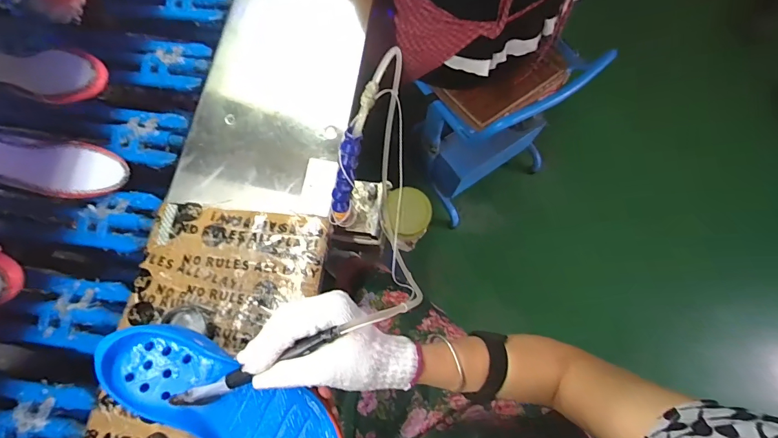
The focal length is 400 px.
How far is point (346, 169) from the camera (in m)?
0.491
